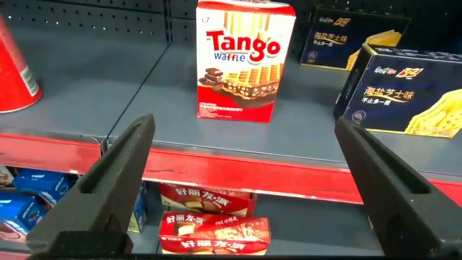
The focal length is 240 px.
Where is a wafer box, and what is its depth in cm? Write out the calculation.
Position in the image: (245, 58)
Edges: (196, 61), (284, 61)
Apparent size = 284 - 196 = 88 px
Real size ≈ 9.5 cm
Distance = focal length · real size / apparent size = 240 · 9.5 / 88 = 25.9 cm
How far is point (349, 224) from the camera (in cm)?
63.9
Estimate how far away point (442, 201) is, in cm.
7.4
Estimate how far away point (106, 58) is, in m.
0.412
